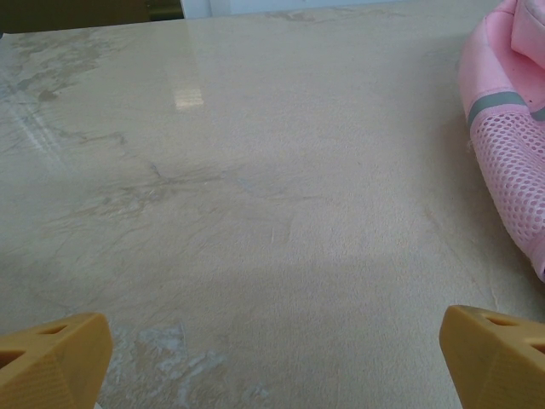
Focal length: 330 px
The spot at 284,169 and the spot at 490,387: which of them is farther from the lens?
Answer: the spot at 284,169
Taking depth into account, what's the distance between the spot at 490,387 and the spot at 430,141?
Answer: 187 mm
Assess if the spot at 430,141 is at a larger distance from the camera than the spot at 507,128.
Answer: yes
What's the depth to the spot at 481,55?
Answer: 201 mm
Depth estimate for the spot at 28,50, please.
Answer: 338 mm
